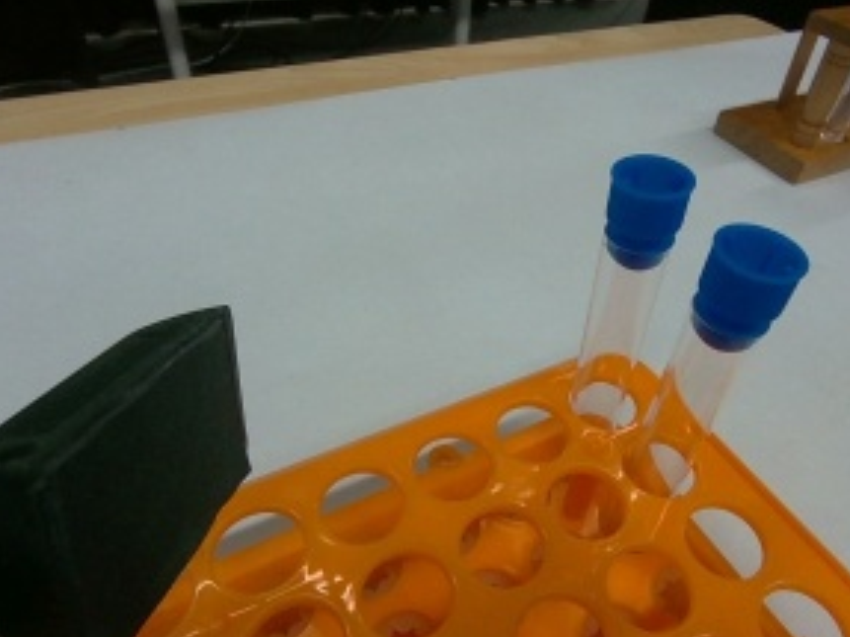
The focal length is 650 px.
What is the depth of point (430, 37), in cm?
213.5
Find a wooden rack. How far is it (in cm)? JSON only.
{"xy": [771, 128], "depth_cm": 38.7}
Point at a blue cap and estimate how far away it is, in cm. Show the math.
Position in the image: (753, 271)
Edges: (726, 351), (769, 231)
Apparent size = sqrt((769 - 726)^2 + (351 - 231)^2) = 127 px
Physical size: about 2.3 cm
Depth = focal length * physical size / apparent size = 650 * 2.3 / 127 = 11.8 cm
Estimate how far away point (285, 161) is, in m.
0.333
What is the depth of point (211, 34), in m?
1.958
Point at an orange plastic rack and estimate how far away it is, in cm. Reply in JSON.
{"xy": [457, 543], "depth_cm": 13.6}
